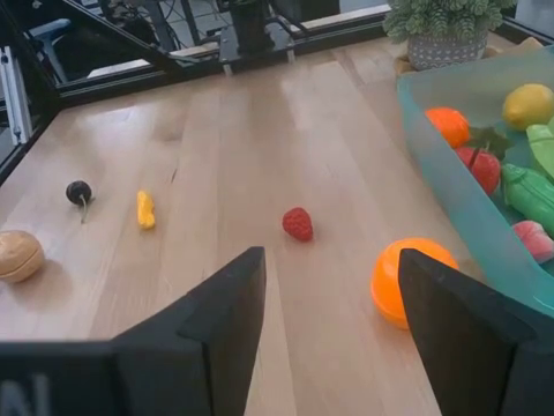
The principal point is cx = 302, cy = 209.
[request] Locate the yellow lemon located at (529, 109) relative to the gripper fingertips. Express the answer as x, y, z in inches on the camera axes x right, y down, z forward.
[reply] (7.8, -4.2, 9.1)
[request] vector from the fingertips to the tan potato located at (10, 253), camera axes (x right, y down, z forward), in inches?
[reply] (-9.9, 0.9, 7.7)
